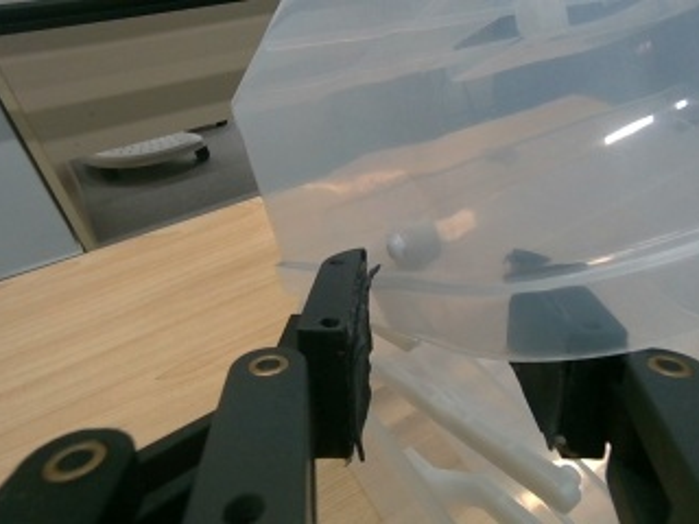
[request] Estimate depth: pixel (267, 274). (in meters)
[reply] Around 0.398 m.
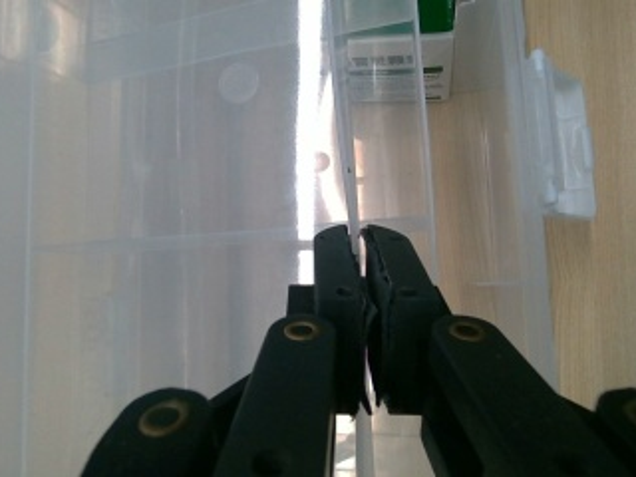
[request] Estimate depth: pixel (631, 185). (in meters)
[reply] Around 0.242 m.
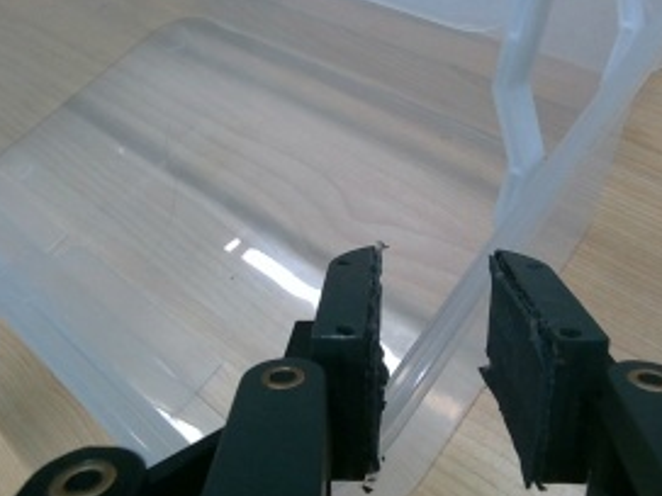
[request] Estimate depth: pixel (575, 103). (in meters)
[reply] Around 0.255 m.
